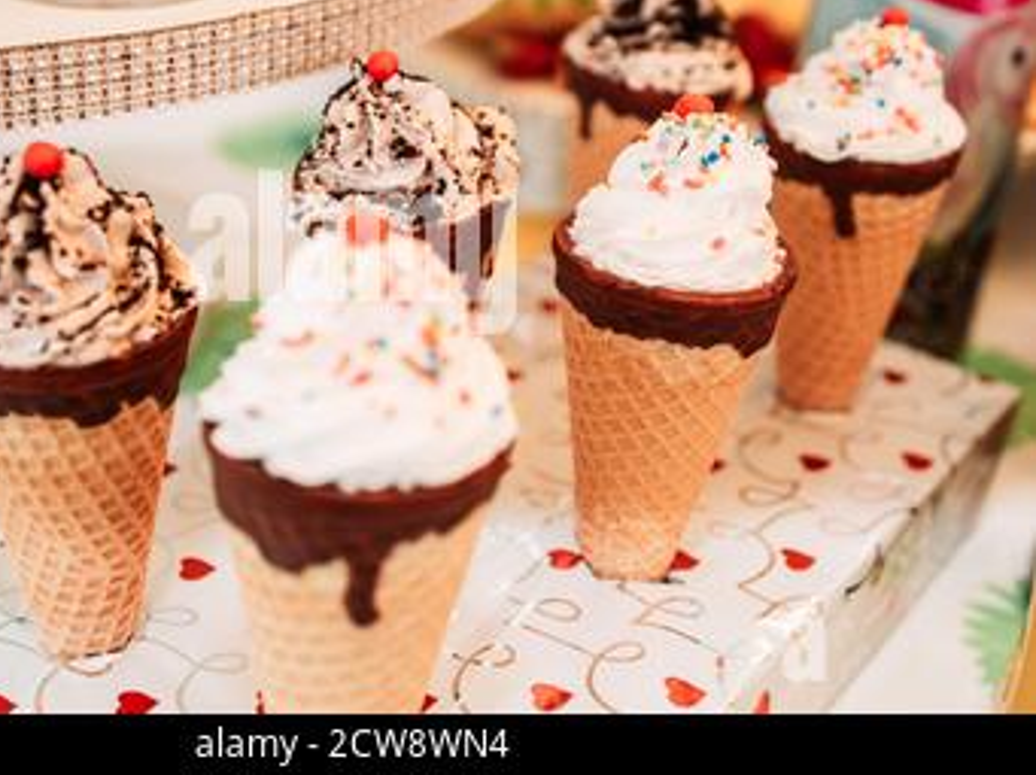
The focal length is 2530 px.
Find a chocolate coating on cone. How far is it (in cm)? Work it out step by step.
Position in the image: (341, 518)
Edge pixels: (220, 512), (481, 506)
Size in the image = sqrt((481 - 220)**2 + (512 - 506)**2) = 261 px
Physical size ~ 4.5 cm
Depth = focal length * physical size / size in the image = 2530 * 4.5 / 261 = 43.6 cm
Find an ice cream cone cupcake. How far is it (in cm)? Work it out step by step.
Position in the image: (65, 381)
Edge pixels: (47, 144), (83, 654)
Size in the image = sqrt((83 - 47)**2 + (654 - 144)**2) = 511 px
Physical size ~ 9.6 cm
Depth = focal length * physical size / size in the image = 2530 * 9.6 / 511 = 47.5 cm
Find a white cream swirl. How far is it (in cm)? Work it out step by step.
Position in the image: (363, 375)
Edge pixels: (202, 396), (502, 372)
Size in the image = sqrt((502 - 202)**2 + (396 - 372)**2) = 301 px
Physical size ~ 5.2 cm
Depth = focal length * physical size / size in the image = 2530 * 5.2 / 301 = 43.7 cm
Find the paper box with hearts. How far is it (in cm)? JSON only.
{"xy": [527, 588], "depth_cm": 53.8}
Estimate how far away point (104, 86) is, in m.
0.52
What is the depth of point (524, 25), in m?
0.78
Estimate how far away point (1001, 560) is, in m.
0.61
